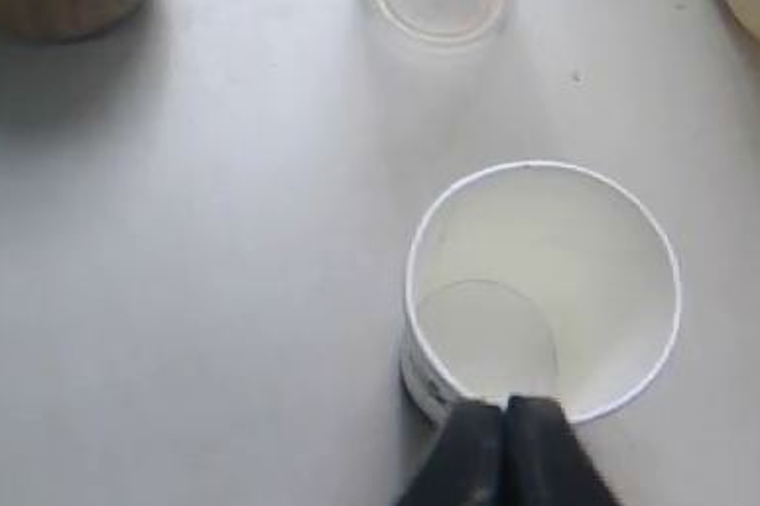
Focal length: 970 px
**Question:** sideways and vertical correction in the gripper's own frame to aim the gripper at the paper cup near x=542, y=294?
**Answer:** Right by 1.3 centimetres; down by 7.0 centimetres.

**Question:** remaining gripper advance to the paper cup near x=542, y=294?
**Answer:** 19.5 centimetres.

